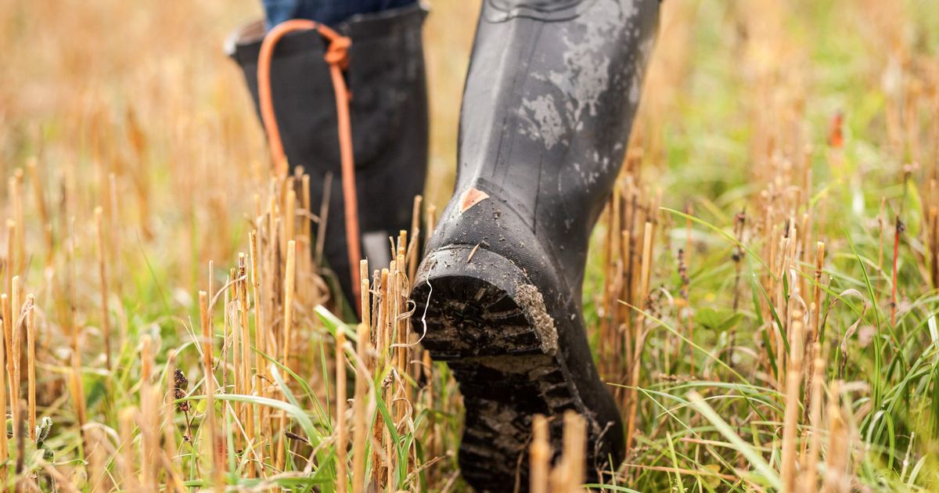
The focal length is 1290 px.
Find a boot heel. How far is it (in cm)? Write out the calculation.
Position in the image: (480, 307)
Edge pixels: (418, 278), (557, 337)
Size in the image = √((557 - 418)² + (337 - 278)²) = 151 px
Actual size ≈ 8.4 cm
Depth = focal length · actual size / size in the image = 1290 · 8.4 / 151 = 71.8 cm
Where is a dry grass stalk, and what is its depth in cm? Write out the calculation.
Position in the image: (639, 333)
Edge pixels: (628, 448), (649, 222)
Size in the image = √((649 - 628)² + (448 - 222)²) = 227 px
Actual size ≈ 14.7 cm
Depth = focal length · actual size / size in the image = 1290 · 14.7 / 227 = 83.5 cm
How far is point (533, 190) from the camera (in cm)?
77.0
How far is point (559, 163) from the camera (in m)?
0.788
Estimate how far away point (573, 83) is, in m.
0.799
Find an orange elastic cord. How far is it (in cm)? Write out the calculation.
Position in the image: (342, 114)
Edge pixels: (291, 22), (358, 309)
Size in the image = √((358 - 291)² + (309 - 22)²) = 295 px
Actual size ≈ 21.9 cm
Depth = focal length · actual size / size in the image = 1290 · 21.9 / 295 = 95.8 cm
